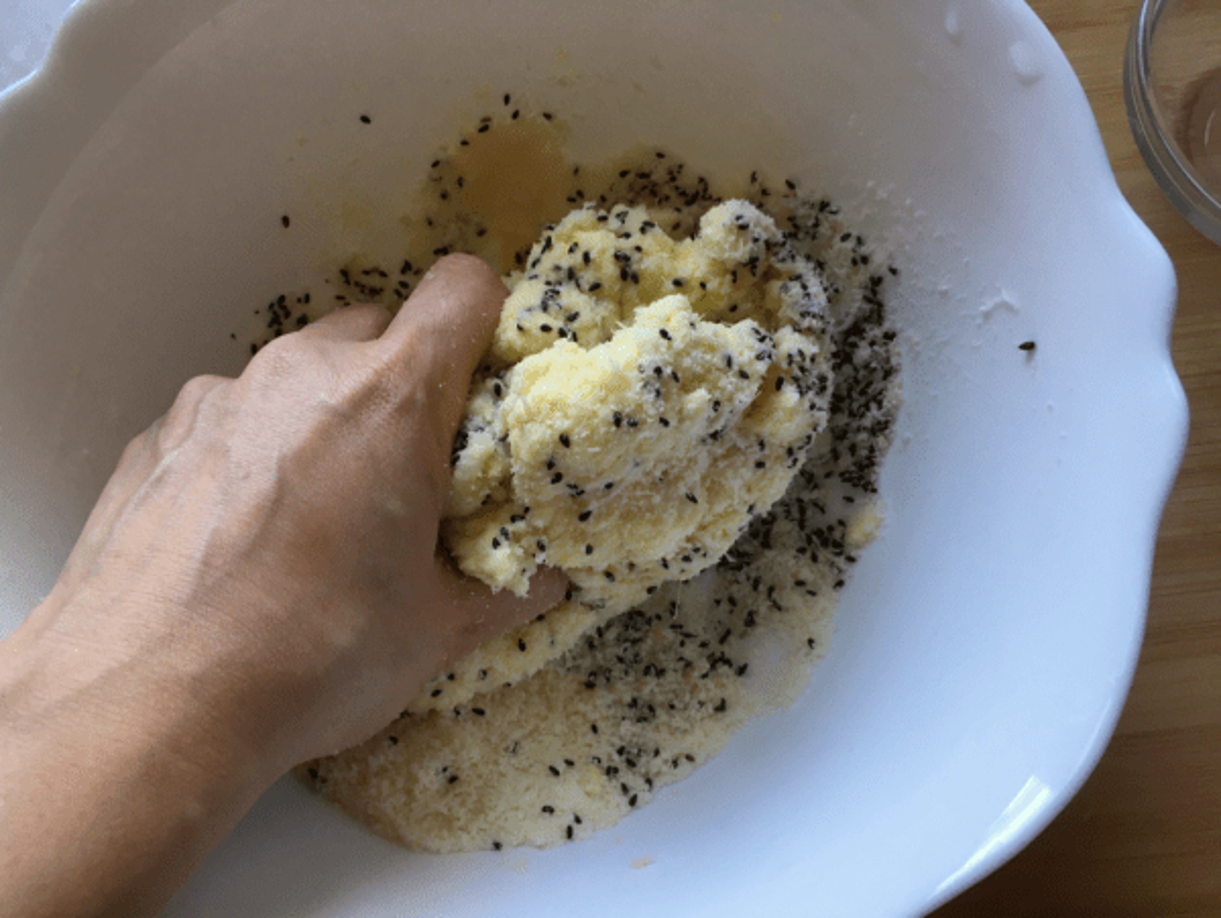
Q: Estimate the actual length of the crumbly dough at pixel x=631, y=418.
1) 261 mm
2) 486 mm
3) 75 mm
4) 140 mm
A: 4) 140 mm
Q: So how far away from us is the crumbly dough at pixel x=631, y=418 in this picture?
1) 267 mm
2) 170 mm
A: 1) 267 mm
